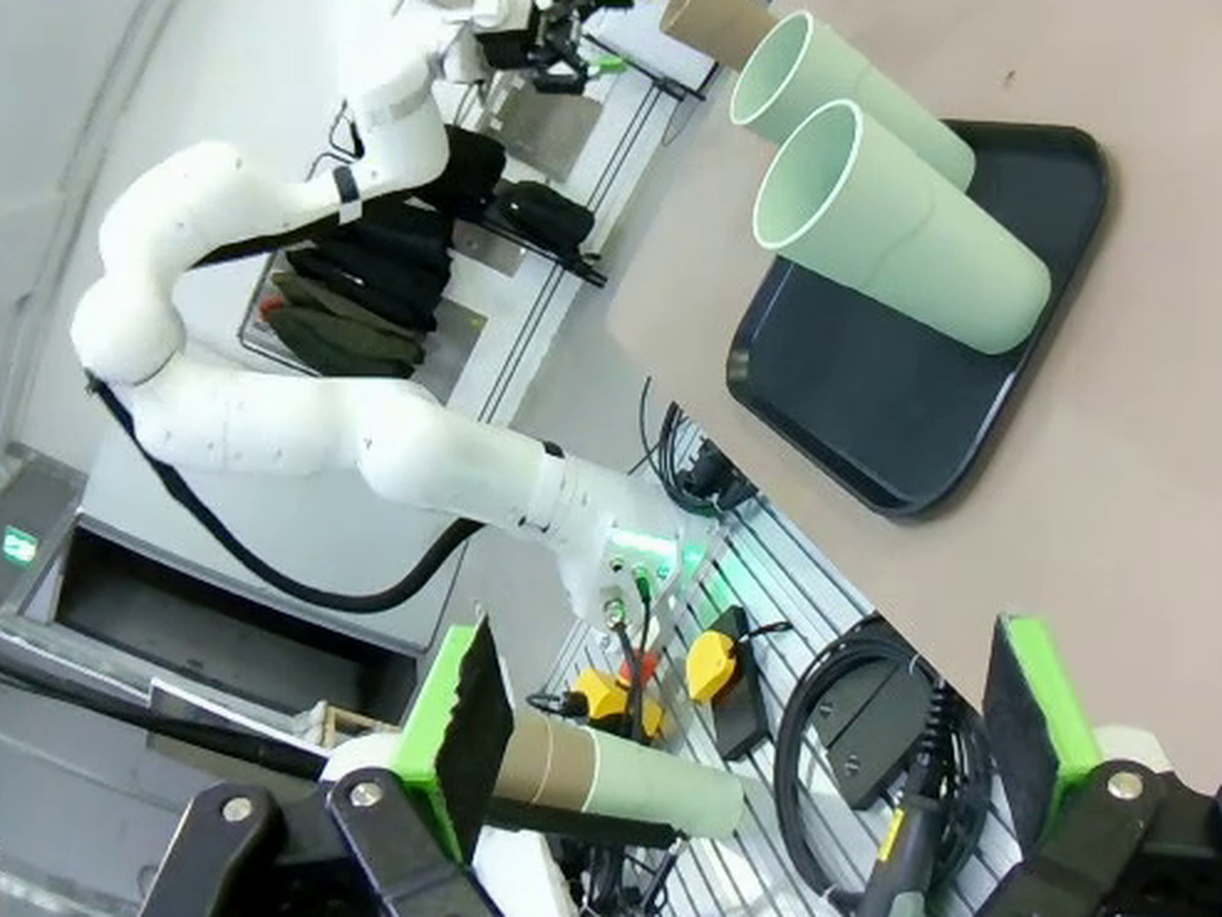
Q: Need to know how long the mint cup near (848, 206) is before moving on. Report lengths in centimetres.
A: 17.2
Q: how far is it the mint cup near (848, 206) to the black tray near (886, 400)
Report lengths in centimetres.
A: 19.9
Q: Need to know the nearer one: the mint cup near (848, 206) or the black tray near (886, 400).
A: mint cup
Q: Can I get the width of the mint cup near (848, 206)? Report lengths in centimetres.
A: 7.2
